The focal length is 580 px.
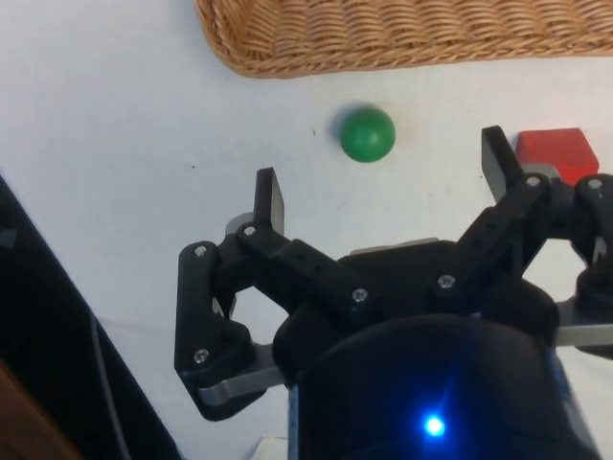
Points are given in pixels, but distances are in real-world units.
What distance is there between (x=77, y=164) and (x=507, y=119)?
370 mm

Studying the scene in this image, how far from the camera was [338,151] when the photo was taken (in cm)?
50.1

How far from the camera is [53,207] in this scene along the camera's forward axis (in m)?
0.56

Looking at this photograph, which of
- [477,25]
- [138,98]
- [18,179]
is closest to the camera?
[477,25]

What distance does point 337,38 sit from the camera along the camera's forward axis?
382 millimetres

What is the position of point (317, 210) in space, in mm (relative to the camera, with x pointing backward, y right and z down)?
(-549, 8, -28)

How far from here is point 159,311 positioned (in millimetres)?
663

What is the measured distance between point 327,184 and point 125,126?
179mm

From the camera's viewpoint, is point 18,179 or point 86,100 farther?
point 18,179

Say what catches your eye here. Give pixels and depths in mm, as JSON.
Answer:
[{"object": "red cube", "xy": [560, 154], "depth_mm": 457}, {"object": "wicker basket", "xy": [288, 49], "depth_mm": 380}, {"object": "small green ball", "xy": [366, 132], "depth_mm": 444}]

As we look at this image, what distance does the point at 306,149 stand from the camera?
50.1cm

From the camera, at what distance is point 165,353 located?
72.0cm

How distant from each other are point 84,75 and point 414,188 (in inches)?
11.43

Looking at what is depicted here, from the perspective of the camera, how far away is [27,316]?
5.717ft

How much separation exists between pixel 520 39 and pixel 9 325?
68.88 inches

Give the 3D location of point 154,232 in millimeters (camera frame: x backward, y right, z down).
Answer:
(-576, -152, -8)

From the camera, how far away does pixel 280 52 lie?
379 millimetres
